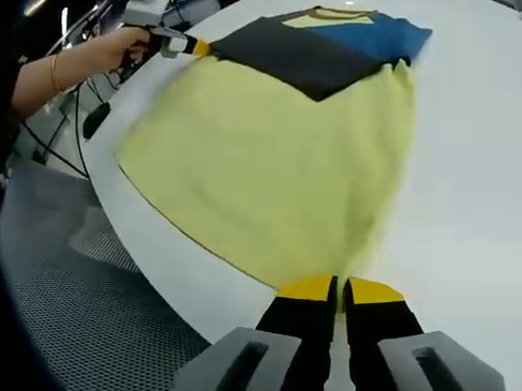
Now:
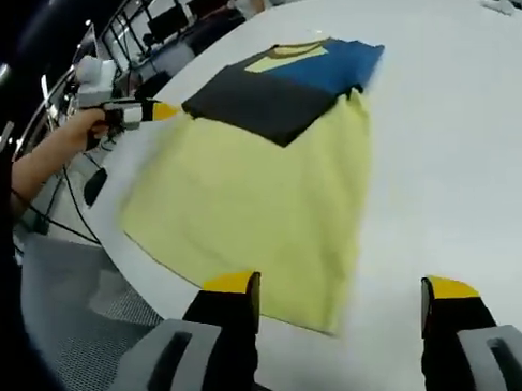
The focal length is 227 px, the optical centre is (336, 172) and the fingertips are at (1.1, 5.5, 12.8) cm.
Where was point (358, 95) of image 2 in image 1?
[405, 67]
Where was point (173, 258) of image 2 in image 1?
[167, 201]
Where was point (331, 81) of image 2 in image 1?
[377, 49]
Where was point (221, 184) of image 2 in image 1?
[238, 127]
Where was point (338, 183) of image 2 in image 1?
[374, 149]
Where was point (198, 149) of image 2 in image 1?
[220, 91]
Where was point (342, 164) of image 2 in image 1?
[380, 129]
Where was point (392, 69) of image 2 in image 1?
[438, 52]
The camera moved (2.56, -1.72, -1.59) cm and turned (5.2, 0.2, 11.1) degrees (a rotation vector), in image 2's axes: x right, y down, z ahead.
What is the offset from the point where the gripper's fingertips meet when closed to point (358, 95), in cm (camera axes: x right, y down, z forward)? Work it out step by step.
Same point in image 1: (405, 67)
Lens distortion: too large to triangulate
Depth by eye ≈ 24.5 cm
Right of the camera ≈ 2.5 cm
Down from the camera ≈ -8.7 cm
From the fingertips = (right, down, depth) - fingertips = (2.5, -8.7, 24.5) - (1.1, 5.5, 12.8) = (1.4, -14.2, 11.7) cm
Between the fingers? no
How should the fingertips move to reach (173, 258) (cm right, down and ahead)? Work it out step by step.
Same point in image 1: (167, 201)
Lens distortion: too large to triangulate
Depth by eye ≈ 16.8 cm
Right of the camera ≈ -16.0 cm
Down from the camera ≈ 8.5 cm
From the fingertips = (right, down, depth) - fingertips = (-16.0, 8.5, 16.8) - (1.1, 5.5, 12.8) = (-17.1, 3.0, 4.0) cm
Between the fingers? no
